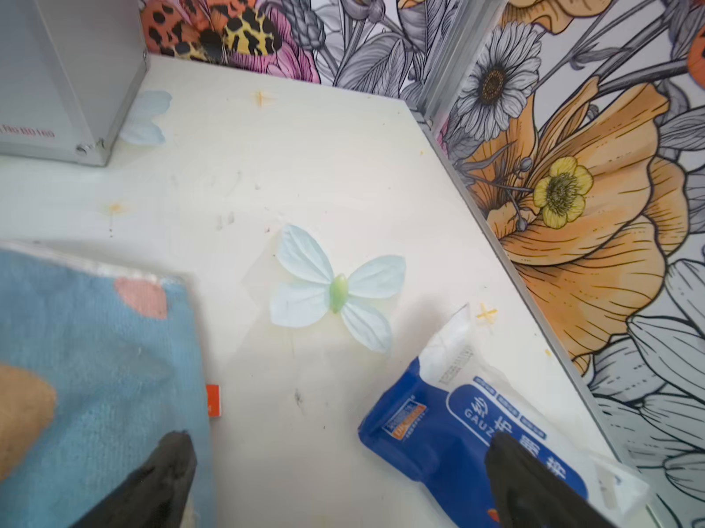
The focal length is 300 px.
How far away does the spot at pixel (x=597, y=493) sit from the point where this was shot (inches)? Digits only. 5.4
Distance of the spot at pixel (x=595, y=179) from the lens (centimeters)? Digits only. 28.4
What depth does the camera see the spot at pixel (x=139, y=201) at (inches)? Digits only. 8.3
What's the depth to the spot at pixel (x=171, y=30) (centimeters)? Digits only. 33.9
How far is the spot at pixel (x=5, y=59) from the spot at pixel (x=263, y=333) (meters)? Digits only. 0.200
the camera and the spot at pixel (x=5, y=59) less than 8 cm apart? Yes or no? no
